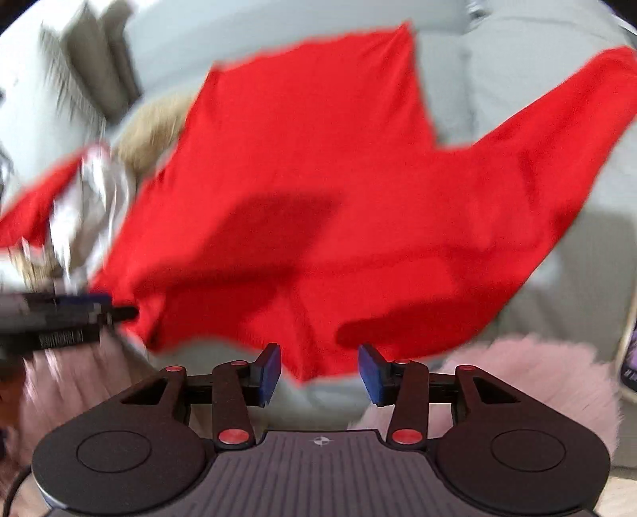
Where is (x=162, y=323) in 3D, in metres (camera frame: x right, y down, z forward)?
(-0.144, 0.041, 0.235)

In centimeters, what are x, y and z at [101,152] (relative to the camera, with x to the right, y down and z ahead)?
(-36.4, -20.5, 35.1)

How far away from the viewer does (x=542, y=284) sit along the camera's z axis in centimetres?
19.6

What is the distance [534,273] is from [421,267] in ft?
0.380

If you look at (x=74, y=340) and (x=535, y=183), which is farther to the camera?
(x=535, y=183)

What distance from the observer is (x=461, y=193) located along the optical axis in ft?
0.641

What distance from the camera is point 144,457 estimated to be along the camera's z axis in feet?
0.139

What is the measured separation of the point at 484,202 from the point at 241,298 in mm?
195

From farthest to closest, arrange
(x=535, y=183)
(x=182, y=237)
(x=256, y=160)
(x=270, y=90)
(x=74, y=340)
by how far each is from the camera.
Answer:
(x=270, y=90)
(x=256, y=160)
(x=182, y=237)
(x=535, y=183)
(x=74, y=340)

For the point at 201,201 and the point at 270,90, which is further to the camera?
the point at 270,90

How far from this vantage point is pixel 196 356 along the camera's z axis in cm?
22.2

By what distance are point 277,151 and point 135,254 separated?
19.3 centimetres

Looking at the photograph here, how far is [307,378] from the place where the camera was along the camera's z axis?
0.606ft

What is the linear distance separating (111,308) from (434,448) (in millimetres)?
224

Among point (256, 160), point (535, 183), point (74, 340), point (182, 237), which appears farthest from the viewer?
point (256, 160)

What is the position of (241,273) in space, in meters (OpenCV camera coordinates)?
(-0.063, -0.003, 0.222)

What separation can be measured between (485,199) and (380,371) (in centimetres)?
16.4

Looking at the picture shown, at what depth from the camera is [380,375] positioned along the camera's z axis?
0.093 metres

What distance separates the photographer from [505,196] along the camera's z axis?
0.186 m

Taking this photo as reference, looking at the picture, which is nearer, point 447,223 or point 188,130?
point 447,223

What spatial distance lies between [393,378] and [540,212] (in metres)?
0.183

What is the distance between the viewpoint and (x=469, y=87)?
303 mm

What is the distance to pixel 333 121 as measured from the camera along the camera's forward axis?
0.302 meters
